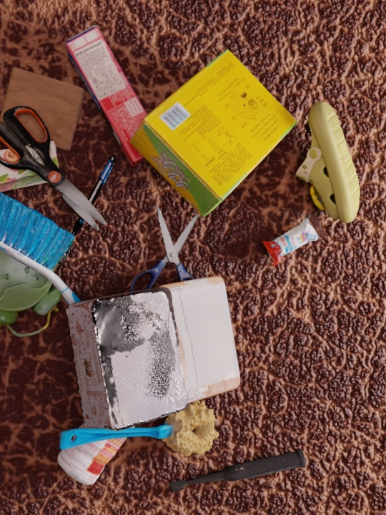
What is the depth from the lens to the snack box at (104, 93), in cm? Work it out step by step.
Edge pixels: (73, 36), (143, 159)
True size across the view ≈ 21.4 cm
Apparent size = √((143 − 73)² + (159 − 36)²) = 142 px
Focal length ≈ 660 px
Distance from the camera = focal length × true size / apparent size = 660 × 21.4 / 142 = 99.5 cm
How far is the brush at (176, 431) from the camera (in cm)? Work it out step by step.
Edge pixels: (62, 449), (215, 416)
True size across the view ≈ 22.6 cm
Apparent size = √((215 − 62)² + (449 − 416)²) = 157 px
Distance from the camera = focal length × true size / apparent size = 660 × 22.6 / 157 = 95.0 cm
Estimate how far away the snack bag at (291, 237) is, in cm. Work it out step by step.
Edge pixels: (268, 253), (320, 224)
True size across the view ≈ 9.3 cm
Apparent size = √((320 − 268)² + (253 − 224)²) = 60 px
Distance from the camera = focal length × true size / apparent size = 660 × 9.3 / 60 = 102.3 cm
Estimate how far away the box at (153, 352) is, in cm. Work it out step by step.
Edge pixels: (75, 368), (234, 339)
True size across the view ≈ 23.0 cm
Apparent size = √((234 − 75)² + (368 − 339)²) = 162 px
Distance from the camera = focal length × true size / apparent size = 660 × 23.0 / 162 = 93.7 cm
